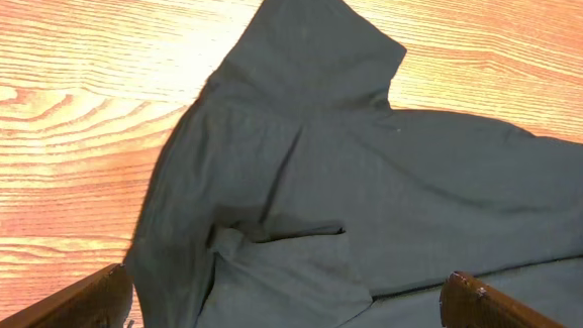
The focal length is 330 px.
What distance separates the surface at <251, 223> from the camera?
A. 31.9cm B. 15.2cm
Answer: A.
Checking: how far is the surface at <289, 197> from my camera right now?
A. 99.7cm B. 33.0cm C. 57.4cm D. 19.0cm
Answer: B.
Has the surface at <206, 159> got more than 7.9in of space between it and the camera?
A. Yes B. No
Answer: A.
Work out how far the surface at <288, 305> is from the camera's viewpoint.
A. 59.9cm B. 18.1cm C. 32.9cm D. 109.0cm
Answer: C.
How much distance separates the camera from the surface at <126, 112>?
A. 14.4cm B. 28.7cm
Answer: B.
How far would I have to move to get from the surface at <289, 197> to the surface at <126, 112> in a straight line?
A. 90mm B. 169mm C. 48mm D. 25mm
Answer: B.
